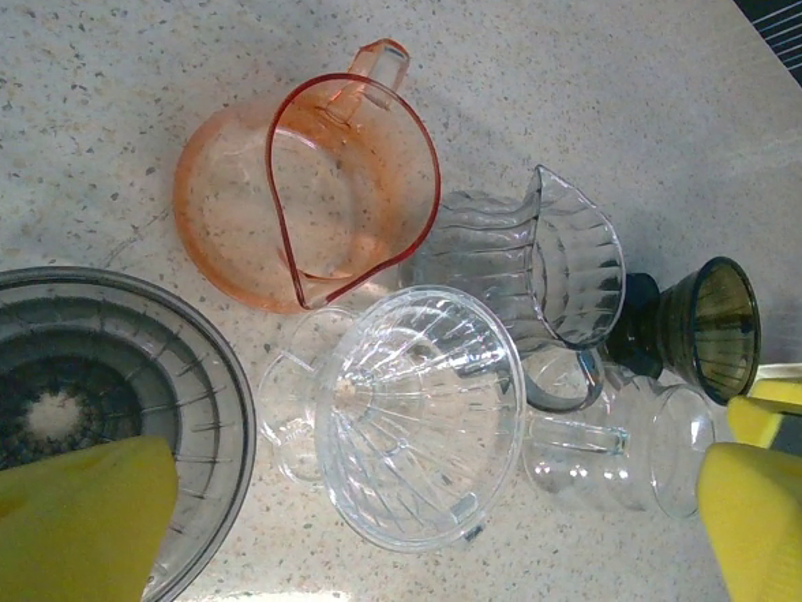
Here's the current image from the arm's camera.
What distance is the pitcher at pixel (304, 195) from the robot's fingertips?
21.0 centimetres

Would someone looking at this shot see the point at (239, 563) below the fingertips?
yes

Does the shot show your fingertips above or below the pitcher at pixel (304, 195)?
below

